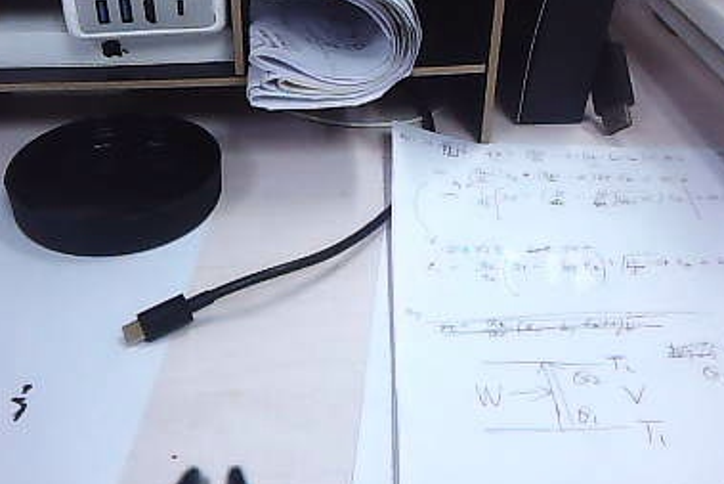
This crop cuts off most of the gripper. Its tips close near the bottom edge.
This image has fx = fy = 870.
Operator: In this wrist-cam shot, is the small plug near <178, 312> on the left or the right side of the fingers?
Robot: Left, I think.
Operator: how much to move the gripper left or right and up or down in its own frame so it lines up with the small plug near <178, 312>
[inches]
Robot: Go 1.7 in left and 5.9 in down.
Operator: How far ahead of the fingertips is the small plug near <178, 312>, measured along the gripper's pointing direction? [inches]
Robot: About 7.3 in.
